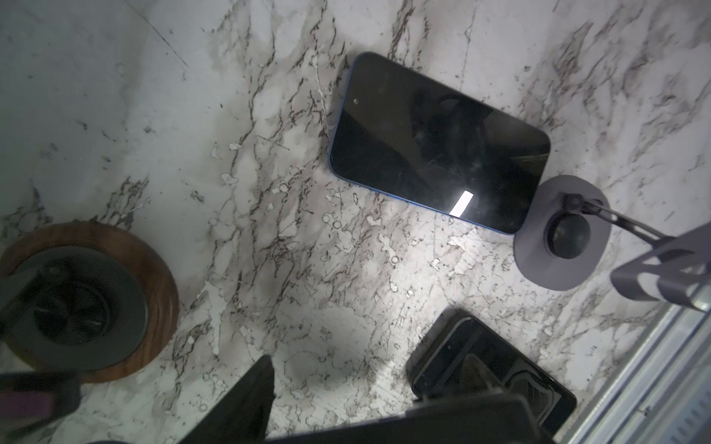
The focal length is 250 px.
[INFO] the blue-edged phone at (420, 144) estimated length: 14 centimeters.
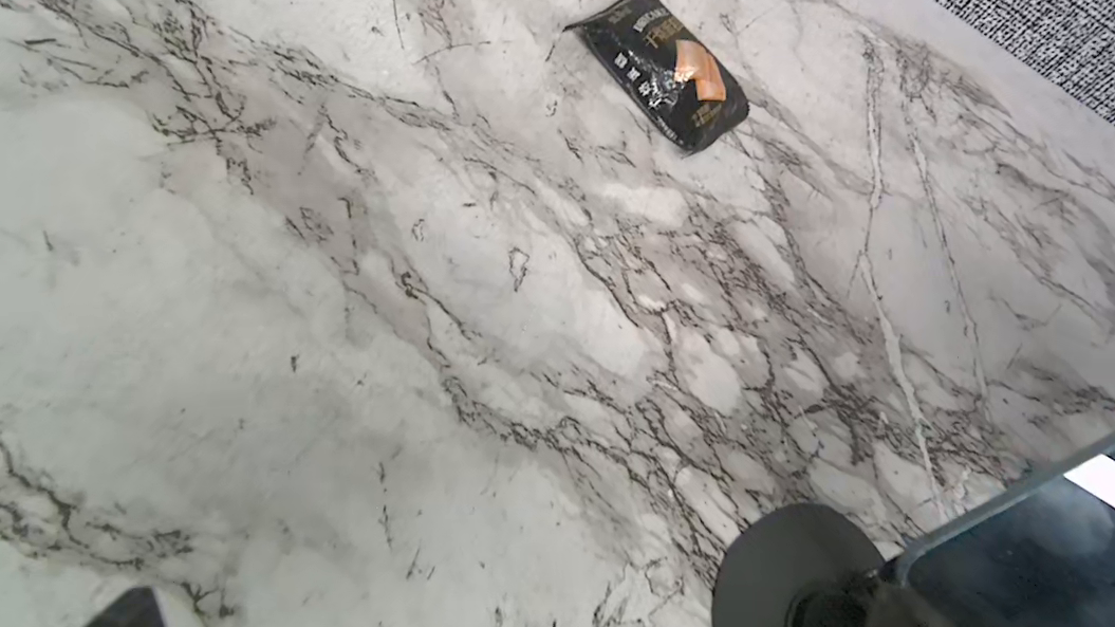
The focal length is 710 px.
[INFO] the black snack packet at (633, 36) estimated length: 7 centimeters.
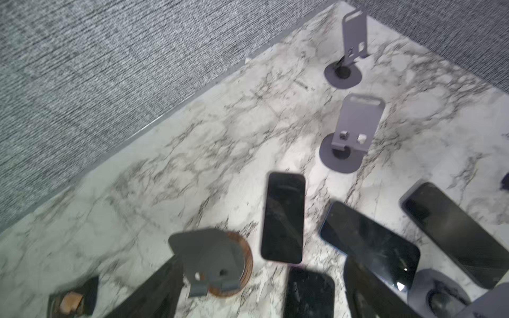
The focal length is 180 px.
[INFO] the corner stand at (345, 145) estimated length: 13 centimeters.
